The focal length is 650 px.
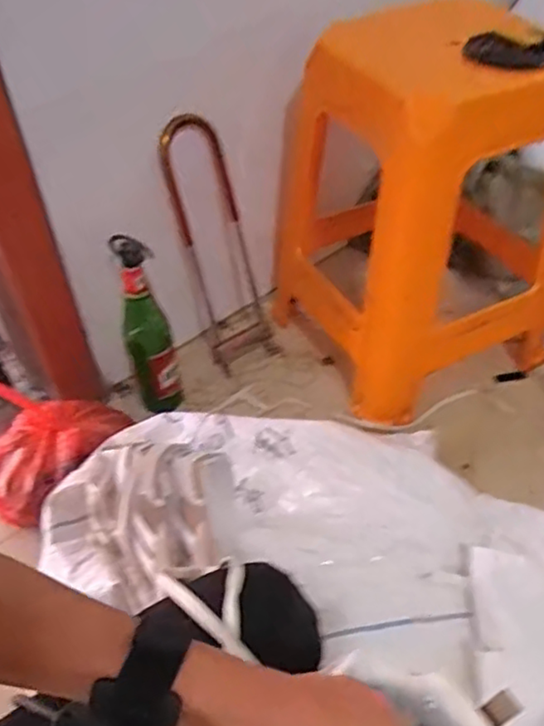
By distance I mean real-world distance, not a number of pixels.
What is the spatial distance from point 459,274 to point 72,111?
0.709 metres

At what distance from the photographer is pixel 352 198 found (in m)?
1.154

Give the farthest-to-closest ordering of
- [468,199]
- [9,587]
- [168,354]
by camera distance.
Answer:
[468,199], [168,354], [9,587]

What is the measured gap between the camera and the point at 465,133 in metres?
0.784

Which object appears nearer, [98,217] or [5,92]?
[5,92]

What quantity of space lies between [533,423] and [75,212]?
2.611 ft

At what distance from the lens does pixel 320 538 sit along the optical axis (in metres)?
0.745

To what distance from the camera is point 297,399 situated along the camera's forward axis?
1.073 meters

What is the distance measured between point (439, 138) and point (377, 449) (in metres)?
0.365

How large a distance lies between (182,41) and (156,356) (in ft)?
1.268

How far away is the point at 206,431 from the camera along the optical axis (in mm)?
846

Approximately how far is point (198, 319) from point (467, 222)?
0.527 m

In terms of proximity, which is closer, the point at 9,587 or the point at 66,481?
the point at 9,587

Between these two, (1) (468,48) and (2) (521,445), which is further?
(2) (521,445)

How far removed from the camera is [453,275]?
4.069 feet

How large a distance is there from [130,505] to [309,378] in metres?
0.491

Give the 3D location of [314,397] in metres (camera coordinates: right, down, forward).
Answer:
(0.071, 0.062, 1.066)

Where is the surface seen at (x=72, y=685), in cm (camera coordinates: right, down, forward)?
(-7.6, 12.4, 23.3)

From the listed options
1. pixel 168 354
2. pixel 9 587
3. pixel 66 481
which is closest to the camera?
pixel 9 587

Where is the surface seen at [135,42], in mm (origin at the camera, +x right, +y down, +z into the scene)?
(-156, -359, 830)

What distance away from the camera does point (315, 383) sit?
1.076 m

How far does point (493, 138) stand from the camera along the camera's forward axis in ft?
2.655

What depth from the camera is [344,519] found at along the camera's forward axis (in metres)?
0.760
